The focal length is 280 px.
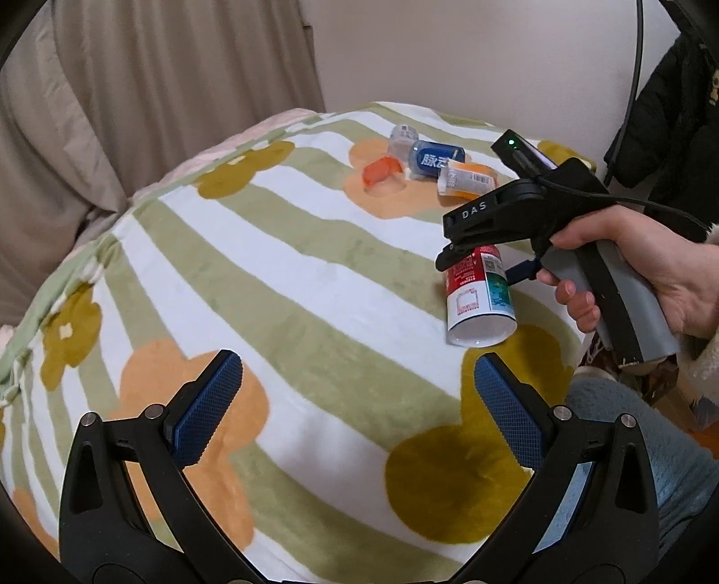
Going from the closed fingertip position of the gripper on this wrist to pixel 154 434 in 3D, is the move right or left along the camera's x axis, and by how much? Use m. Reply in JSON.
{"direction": "left", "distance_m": 0.059}

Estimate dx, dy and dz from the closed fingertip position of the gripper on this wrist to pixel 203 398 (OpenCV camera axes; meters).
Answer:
(-0.053, 0.005, -0.054)

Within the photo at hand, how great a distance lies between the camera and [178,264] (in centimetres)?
40.7

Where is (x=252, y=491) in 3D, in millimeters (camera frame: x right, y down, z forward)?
(-98, 194, 185)

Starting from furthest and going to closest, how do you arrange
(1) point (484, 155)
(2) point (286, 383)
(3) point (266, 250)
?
(1) point (484, 155), (3) point (266, 250), (2) point (286, 383)

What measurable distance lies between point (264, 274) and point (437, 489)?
0.333m

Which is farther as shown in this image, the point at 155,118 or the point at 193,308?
the point at 155,118

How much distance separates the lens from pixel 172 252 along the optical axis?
0.424 m

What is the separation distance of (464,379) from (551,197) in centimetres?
17.7

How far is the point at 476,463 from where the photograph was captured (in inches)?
7.25

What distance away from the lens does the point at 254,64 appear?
2.621ft

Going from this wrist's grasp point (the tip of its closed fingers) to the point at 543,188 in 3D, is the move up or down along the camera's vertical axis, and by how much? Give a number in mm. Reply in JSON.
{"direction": "up", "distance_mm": 97}

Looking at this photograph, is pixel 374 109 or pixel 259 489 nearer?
pixel 259 489

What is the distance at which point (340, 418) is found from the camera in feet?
0.752

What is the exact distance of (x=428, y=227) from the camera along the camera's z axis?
1.273ft

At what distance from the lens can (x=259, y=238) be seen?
16.54 inches

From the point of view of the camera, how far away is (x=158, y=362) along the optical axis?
0.286 m

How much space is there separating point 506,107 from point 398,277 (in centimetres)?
72.7

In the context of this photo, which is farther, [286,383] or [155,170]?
[155,170]

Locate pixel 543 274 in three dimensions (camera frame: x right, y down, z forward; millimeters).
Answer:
(153, -5, 193)

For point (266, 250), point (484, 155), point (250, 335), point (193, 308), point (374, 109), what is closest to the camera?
point (250, 335)

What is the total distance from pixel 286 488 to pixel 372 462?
0.083 m

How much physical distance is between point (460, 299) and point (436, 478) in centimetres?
16.3

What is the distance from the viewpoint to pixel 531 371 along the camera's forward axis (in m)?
0.230

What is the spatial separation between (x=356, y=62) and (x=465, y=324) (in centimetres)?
105.4

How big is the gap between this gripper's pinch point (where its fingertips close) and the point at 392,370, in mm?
138

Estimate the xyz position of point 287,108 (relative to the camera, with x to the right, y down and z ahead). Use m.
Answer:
(-0.316, -0.758, 1.020)
